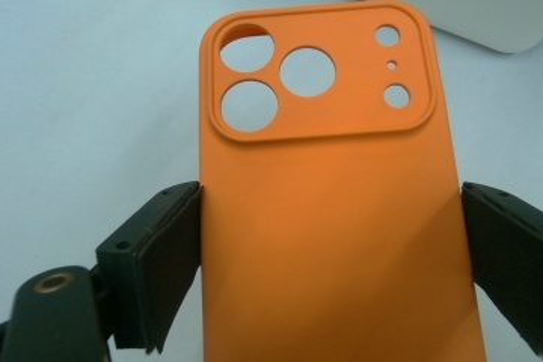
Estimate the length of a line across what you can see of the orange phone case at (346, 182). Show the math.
Actual size ~ 6.7 cm
Edges: (204, 184), (457, 181)
Apparent size = sqrt((457 - 204)**2 + (184 - 181)**2) = 253 px
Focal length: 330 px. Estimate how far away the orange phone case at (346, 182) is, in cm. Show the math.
Distance = focal length * actual size / apparent size = 330 * 6.7 / 253 = 8.7 cm
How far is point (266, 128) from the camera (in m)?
0.087
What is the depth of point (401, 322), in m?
0.079
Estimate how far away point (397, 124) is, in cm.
8.7
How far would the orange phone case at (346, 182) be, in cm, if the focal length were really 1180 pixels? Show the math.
Distance = focal length * actual size / apparent size = 1180 * 6.7 / 253 = 31.2 cm
